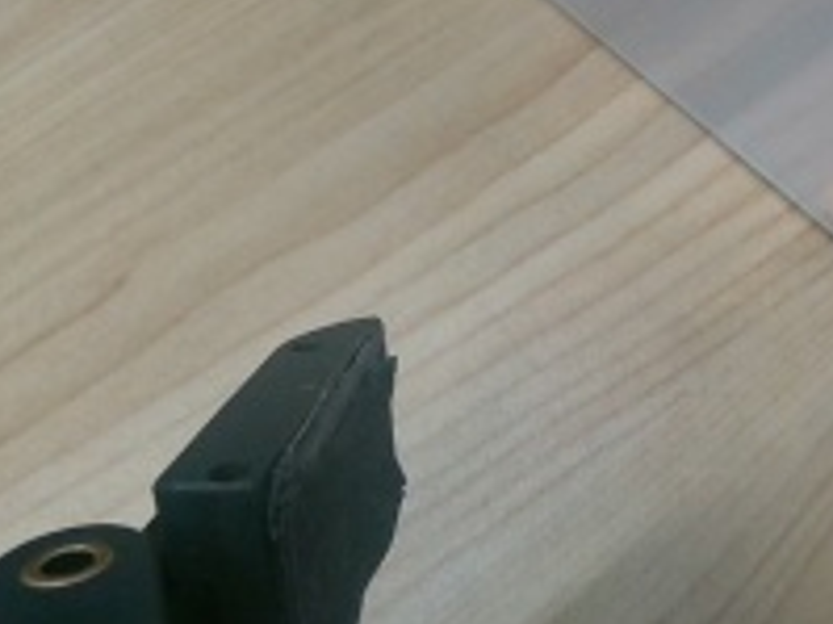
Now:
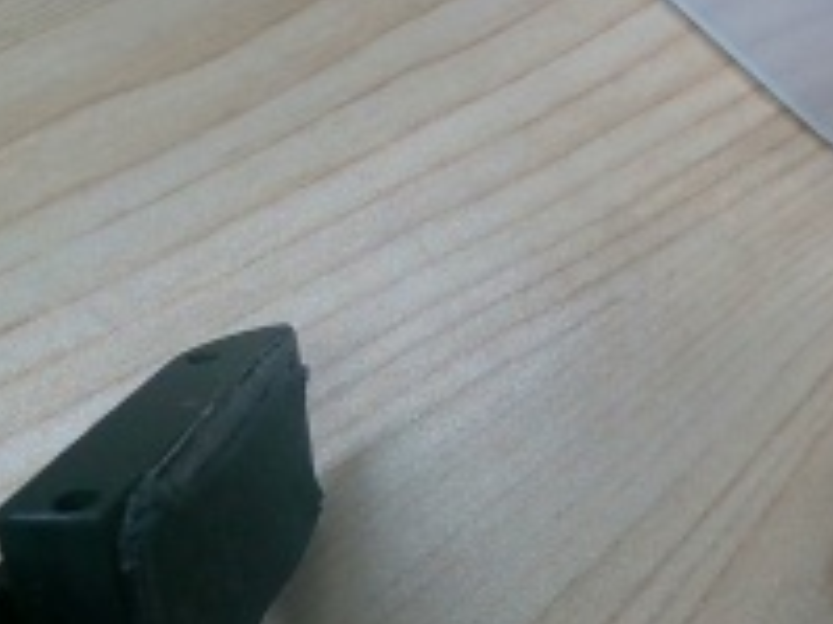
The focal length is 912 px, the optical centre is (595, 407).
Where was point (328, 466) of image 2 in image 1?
[469, 535]
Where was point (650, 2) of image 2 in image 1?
[701, 139]
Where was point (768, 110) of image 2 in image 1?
[801, 226]
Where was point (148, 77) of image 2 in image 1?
[311, 235]
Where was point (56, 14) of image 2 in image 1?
[238, 189]
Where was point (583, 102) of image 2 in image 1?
[650, 230]
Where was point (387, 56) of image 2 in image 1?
[492, 203]
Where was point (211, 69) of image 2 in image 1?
[357, 224]
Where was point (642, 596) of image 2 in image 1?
out of view
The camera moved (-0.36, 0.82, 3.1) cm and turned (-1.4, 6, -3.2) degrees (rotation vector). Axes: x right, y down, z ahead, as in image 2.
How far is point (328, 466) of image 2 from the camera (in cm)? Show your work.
Match in image 1: (469, 535)
Lens distortion: small
Corrected for the turn = (469, 535) rotated by (1.4, -6, 3.2) degrees = (364, 505)
Parallax in y = 505 − 466 = 39 px
Pixels from centre = 505 − 407 = 98 px
Depth = (focal length × move down − pixels from centre × move ahead) / parallax = (912 × 0.82 − 98 × 3.1) / 39 = (747.84 − 303.8) / 39 = 444.04 / 39 = 11.4 cm
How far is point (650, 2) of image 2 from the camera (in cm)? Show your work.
Match in image 1: (701, 139)
Lens distortion: small
Corrected for the turn = (701, 139) rotated by (1.4, -6, 3.2) degrees = (621, 120)
Parallax in y = 120 − 2 = 118 px
Pixels from centre = 120 − 407 = -287 px
Depth = (focal length × move down − pixels from centre × move ahead) / parallax = (912 × 0.82 − (-287) × 3.1) / 118 = (747.84 − (-889.7)) / 118 = 1637.54 / 118 = 13.9 cm
